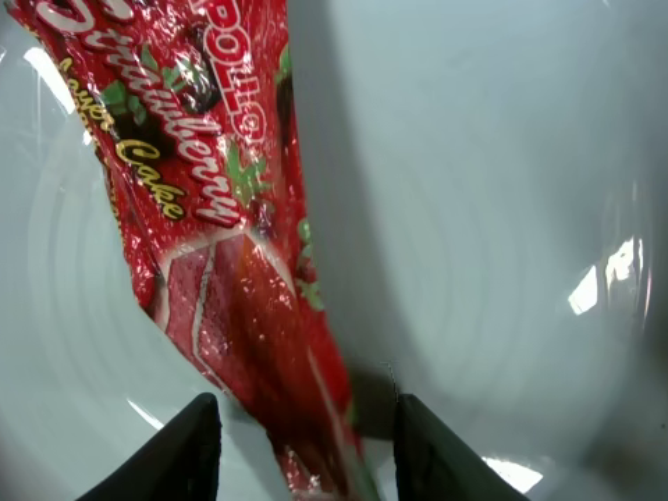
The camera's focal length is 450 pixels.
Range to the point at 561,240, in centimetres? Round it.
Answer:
~9cm.
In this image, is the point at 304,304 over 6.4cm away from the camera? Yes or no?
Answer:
Yes.
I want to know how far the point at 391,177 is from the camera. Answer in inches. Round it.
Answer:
~4in.
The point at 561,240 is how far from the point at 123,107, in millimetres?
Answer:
~85mm.
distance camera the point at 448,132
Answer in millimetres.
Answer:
~90mm.
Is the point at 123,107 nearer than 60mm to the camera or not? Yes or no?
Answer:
No.
